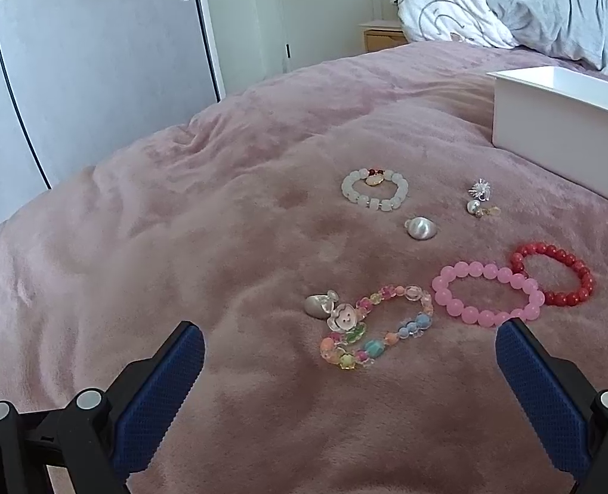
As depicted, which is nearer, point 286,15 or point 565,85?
point 565,85

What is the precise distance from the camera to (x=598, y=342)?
0.179m

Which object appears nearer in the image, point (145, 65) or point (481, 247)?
point (481, 247)

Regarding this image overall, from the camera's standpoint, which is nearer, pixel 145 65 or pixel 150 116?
pixel 145 65

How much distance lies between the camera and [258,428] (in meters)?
0.188

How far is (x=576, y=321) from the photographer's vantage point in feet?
0.651

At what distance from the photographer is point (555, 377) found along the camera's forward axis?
7.2 centimetres

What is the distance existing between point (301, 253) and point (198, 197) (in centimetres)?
14.3

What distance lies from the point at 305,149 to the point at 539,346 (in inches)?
14.05

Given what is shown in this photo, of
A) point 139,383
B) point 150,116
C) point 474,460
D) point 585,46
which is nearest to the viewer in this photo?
point 139,383

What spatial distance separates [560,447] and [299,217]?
0.909 feet

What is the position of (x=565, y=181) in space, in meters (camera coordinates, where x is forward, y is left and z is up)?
(0.324, -0.287, 0.069)

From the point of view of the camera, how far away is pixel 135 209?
0.355 meters

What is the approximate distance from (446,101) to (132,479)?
592 mm

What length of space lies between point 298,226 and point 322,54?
2275 mm

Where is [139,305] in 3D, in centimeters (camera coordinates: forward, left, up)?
(25.9, 12.6, -4.5)

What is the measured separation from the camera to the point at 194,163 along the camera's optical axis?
41.5 cm

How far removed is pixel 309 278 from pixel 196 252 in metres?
0.100

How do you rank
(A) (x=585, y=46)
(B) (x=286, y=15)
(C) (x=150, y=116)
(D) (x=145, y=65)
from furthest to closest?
1. (B) (x=286, y=15)
2. (C) (x=150, y=116)
3. (D) (x=145, y=65)
4. (A) (x=585, y=46)

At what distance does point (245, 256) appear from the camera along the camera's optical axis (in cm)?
29.0

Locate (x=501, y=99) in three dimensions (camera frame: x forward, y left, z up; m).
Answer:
(0.369, -0.235, 0.177)

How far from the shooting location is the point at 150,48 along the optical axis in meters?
1.316

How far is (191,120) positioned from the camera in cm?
48.7
